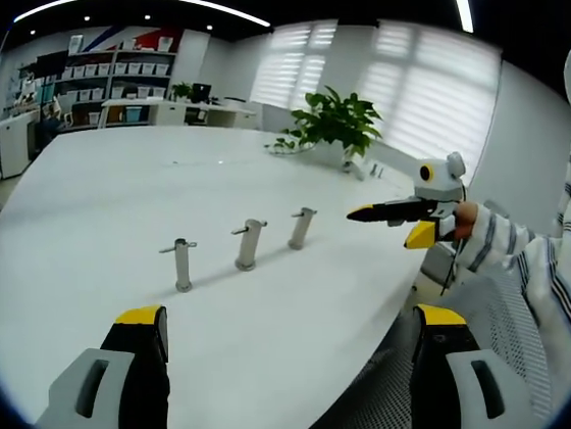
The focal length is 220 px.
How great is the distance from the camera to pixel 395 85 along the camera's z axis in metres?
2.02

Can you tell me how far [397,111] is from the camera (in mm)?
2092

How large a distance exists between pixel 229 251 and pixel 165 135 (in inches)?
28.53

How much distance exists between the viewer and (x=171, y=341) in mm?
154

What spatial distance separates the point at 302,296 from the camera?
25.4cm

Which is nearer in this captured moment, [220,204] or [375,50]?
[220,204]

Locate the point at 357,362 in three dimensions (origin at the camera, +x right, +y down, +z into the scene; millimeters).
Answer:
(77, 158, 183)

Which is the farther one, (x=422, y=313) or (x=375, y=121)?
(x=375, y=121)

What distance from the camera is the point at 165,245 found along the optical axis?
0.26 metres

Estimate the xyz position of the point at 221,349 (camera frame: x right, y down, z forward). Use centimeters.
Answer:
(-5.9, 12.5, 16.5)

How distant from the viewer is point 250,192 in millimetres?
478

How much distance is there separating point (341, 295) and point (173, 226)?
26.3 cm

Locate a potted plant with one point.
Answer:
(338,125)

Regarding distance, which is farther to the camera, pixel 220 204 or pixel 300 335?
pixel 220 204

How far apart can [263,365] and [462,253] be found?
1.032 ft

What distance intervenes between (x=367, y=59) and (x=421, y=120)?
111.0cm

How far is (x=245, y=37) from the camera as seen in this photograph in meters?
3.89

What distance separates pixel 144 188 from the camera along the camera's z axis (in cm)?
36.2
